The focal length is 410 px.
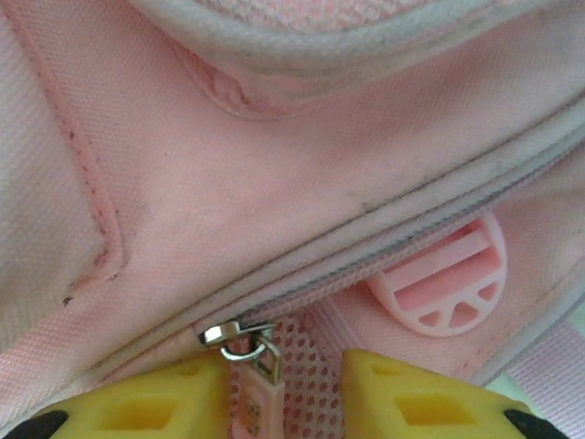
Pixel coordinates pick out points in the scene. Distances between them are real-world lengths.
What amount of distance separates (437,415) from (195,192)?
58mm

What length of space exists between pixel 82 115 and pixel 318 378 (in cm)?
7.2

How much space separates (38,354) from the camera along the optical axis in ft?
0.233

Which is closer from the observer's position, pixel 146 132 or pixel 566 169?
pixel 146 132

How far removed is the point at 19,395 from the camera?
72mm

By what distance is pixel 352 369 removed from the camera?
8.3 centimetres

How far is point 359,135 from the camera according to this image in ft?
0.252

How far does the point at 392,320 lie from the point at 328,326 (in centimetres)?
1.5

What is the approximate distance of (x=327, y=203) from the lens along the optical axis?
7.4 cm

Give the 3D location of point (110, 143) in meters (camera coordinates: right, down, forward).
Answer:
(-0.032, -0.013, 0.070)

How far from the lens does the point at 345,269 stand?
0.077 meters

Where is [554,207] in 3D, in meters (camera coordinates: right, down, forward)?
(0.065, -0.003, 0.101)

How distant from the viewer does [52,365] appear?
0.071 meters

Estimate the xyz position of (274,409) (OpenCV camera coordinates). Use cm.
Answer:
(-0.4, 3.8, 8.2)

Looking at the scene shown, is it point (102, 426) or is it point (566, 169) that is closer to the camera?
point (102, 426)

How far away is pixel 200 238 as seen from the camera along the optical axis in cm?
7.1

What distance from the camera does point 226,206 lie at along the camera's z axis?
0.072 metres

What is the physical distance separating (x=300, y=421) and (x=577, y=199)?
8.6 centimetres

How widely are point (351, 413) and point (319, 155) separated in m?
0.054

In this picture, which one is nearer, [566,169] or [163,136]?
[163,136]

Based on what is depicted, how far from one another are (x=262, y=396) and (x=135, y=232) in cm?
4.1
